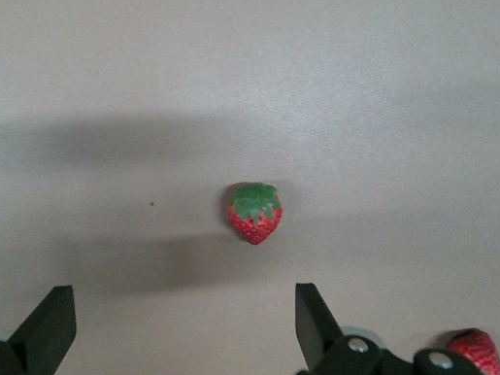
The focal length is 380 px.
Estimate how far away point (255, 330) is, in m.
0.243
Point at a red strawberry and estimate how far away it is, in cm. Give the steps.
Location: (253, 210)
Edge pixels: (236, 229), (275, 189)
Apparent span = sqrt((275 - 236)^2 + (229 - 189)^2) = 56 px
Actual span: about 3.4 cm
Depth = focal length * actual span / apparent span = 380 * 3.4 / 56 = 23.1 cm
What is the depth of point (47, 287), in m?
0.238
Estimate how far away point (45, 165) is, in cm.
23.3
